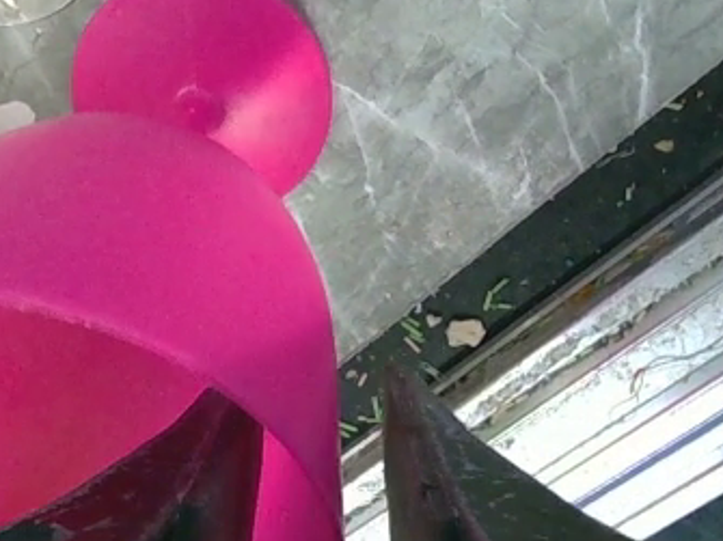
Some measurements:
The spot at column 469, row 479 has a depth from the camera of 10.6 centimeters.
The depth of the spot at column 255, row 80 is 23.2 centimeters.
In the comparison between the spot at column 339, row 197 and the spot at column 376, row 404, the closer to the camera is the spot at column 339, row 197.
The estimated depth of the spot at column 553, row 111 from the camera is 24.3 centimeters.
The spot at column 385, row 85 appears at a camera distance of 24.2 centimeters.
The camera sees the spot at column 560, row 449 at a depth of 29.6 centimeters.
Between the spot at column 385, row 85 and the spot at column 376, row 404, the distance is 12.4 centimeters.
